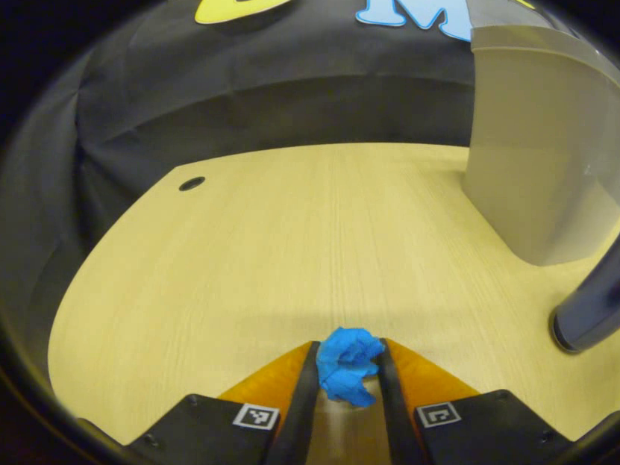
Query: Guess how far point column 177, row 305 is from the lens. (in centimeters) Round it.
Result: 20
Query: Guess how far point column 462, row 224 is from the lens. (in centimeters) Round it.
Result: 23
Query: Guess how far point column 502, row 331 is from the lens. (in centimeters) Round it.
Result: 13
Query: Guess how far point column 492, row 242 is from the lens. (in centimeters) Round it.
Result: 20
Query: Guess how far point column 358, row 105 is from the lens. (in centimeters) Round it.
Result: 49
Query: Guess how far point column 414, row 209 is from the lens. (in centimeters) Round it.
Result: 27
